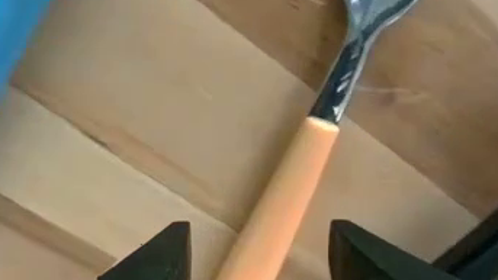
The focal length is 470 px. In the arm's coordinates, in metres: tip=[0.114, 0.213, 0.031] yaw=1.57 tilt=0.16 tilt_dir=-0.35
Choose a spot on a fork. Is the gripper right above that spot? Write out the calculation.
Fork: pixel (330, 115)
Spot straight below the gripper: (263, 148)
Error right in the image ≈ 0.019 m
Error up in the image ≈ 0.015 m
Image right, in the arm's axes = (cos(yaw), sin(yaw)) = (cos(1.57), sin(1.57)) = (0.001, 1.000)
Image up, in the arm's axes = (-sin(yaw), cos(yaw)) = (-1.000, 0.001)
Move = error right × image right + error up × image up = 0.019 × (0.001, 1.000) + 0.015 × (-1.000, 0.001) = (-0.015, 0.019) m
Goal = tip + move = (0.114, 0.213) + (-0.015, 0.019) = (0.099, 0.232) m
Distance to move = √((-0.015)² + 0.019²) = 0.024 m
Lined up (within 0.02 m)? 0.024 ≥ 0.02, so no
